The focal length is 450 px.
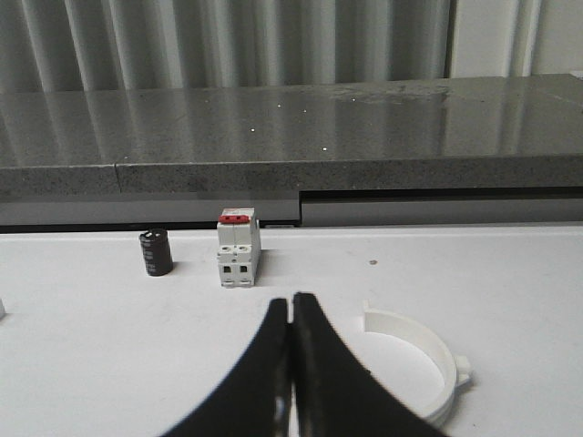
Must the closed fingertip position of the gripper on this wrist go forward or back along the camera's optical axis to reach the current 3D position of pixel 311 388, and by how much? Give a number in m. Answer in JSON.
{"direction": "back", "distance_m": 0.042}

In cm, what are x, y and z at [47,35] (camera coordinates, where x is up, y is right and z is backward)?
(39.2, -54.8, -103.0)

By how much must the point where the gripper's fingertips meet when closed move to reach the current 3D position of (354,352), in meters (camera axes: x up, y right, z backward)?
(-0.090, 0.053, -0.263)

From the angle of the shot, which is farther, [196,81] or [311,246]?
[196,81]

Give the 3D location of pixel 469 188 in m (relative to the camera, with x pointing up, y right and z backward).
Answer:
(0.024, 0.215, -0.536)

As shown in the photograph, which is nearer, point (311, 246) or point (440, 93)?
point (311, 246)

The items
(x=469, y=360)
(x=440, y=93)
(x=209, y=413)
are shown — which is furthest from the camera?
(x=440, y=93)

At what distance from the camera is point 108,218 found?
61.1cm

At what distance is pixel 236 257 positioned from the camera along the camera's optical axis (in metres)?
0.46

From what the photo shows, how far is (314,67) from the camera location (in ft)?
3.36

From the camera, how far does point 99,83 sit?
3.525 feet

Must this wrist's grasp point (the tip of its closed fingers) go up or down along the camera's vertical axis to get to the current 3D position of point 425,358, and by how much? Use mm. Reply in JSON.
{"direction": "down", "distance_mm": 91}

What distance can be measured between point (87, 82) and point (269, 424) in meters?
1.15

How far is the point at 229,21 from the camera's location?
990 mm

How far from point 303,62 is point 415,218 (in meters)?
0.58

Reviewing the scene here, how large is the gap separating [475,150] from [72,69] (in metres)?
0.95

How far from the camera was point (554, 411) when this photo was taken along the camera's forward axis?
0.32 meters

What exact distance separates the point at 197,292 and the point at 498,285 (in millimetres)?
307

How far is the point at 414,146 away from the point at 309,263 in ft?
0.67

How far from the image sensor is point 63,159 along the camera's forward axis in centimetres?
58.7

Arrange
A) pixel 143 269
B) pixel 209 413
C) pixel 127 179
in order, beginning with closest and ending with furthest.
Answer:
pixel 209 413 → pixel 143 269 → pixel 127 179

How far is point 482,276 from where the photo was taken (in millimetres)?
471

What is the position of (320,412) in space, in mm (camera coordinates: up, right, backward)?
(-30, 5, -66)

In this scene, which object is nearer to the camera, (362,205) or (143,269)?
(143,269)

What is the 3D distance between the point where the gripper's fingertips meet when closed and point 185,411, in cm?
25.6

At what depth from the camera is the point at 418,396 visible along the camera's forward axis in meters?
0.33

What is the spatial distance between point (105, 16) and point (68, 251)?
0.68m
